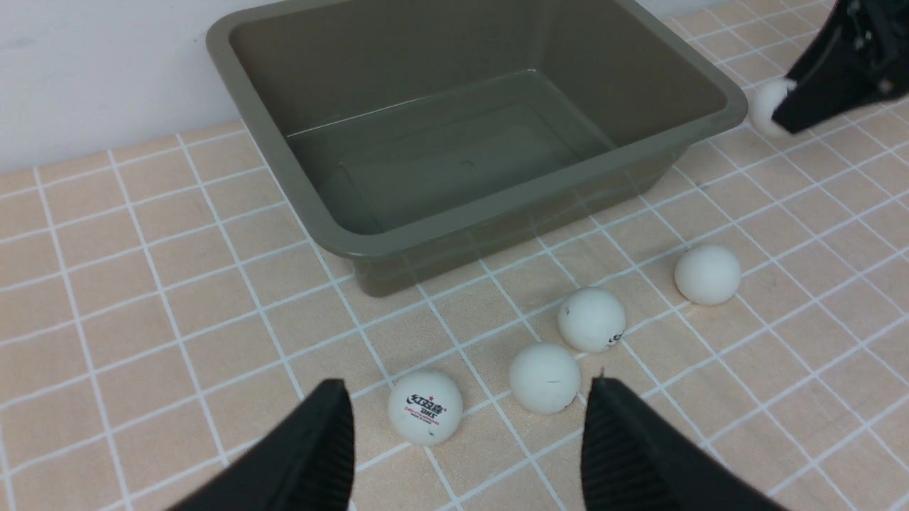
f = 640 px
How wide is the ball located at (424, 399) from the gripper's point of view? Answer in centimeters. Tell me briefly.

The estimated width of the ball located at (424, 399) is 3.8 centimeters.

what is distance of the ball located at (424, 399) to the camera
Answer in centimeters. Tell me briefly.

The ball located at (424, 399) sits 31.7 centimeters from the camera.

